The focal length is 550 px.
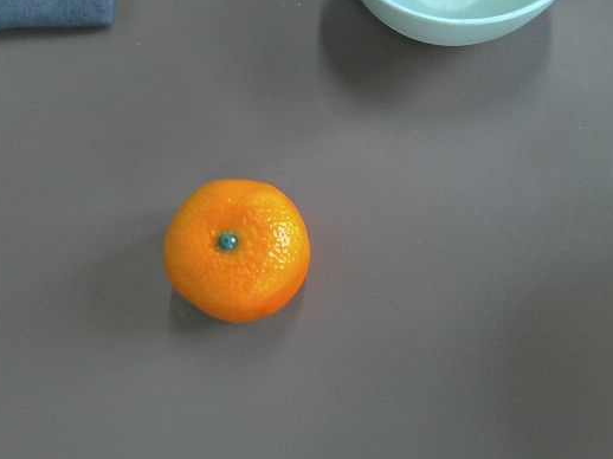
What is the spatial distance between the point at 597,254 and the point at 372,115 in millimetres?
144

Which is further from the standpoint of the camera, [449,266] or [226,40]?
[226,40]

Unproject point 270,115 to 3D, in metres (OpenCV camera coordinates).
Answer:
(-0.021, -0.067, 0.321)

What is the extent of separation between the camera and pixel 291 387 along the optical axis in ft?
0.941

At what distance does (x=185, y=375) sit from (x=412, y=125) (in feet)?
0.611

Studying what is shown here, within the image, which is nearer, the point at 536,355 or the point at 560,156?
the point at 536,355

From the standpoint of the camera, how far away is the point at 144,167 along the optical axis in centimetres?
32.2

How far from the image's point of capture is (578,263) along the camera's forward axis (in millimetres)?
285

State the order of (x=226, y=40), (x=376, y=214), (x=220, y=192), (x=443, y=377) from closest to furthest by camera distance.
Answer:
(x=220, y=192) → (x=443, y=377) → (x=376, y=214) → (x=226, y=40)

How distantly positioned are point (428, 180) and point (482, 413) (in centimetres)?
12.5

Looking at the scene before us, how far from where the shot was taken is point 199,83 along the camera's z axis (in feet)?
1.085

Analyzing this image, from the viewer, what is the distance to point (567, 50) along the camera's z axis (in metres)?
0.311

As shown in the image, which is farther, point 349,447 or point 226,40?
point 226,40

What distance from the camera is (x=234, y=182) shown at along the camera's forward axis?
0.868 ft

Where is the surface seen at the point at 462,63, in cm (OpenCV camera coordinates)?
(9.1, -9.7, 31.6)

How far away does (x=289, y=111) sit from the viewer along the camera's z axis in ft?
1.052

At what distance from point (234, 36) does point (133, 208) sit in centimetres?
12.2

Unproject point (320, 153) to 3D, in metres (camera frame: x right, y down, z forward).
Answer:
(0.008, -0.044, 0.313)

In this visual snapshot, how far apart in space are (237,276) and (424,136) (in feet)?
0.450

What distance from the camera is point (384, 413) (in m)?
0.279

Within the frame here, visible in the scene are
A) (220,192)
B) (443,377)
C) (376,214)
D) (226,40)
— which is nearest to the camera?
(220,192)

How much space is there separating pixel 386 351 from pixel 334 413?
0.135 ft

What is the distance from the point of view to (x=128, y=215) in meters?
0.317
